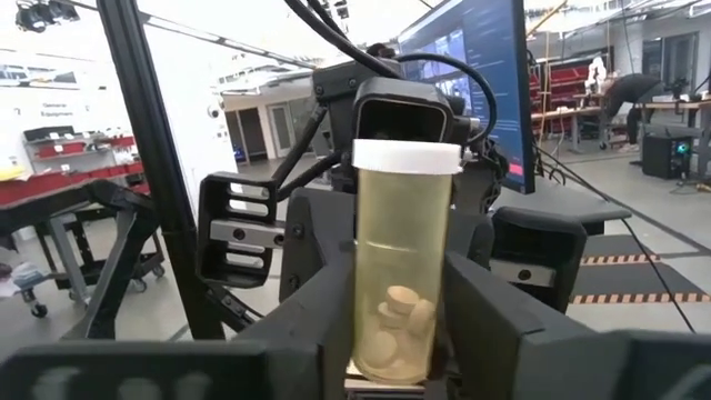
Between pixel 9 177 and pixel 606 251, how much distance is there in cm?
460.0

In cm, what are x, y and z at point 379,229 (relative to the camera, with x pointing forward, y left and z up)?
(9.1, -0.4, -0.7)

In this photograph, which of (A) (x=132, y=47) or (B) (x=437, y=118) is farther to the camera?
(A) (x=132, y=47)

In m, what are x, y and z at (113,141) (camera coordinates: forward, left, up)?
(3.548, 2.457, 0.597)

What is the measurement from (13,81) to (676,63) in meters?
7.216

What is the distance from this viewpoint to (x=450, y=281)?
9.3cm

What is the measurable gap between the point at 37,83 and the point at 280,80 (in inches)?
95.48

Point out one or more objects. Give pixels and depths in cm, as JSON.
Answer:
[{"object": "bottle", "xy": [402, 267], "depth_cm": 9.2}]

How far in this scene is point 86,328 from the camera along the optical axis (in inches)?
22.70

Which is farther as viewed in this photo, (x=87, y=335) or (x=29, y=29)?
(x=29, y=29)

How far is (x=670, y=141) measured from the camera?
12.920 ft

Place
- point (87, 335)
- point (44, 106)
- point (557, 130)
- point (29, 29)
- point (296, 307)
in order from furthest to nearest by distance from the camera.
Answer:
point (557, 130) → point (44, 106) → point (29, 29) → point (87, 335) → point (296, 307)

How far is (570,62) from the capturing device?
4.793m

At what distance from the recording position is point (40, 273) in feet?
7.551

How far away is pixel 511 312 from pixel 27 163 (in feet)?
14.250

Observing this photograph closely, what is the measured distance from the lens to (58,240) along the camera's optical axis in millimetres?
2361

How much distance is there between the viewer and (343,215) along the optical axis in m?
0.165

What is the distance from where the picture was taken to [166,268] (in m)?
3.267
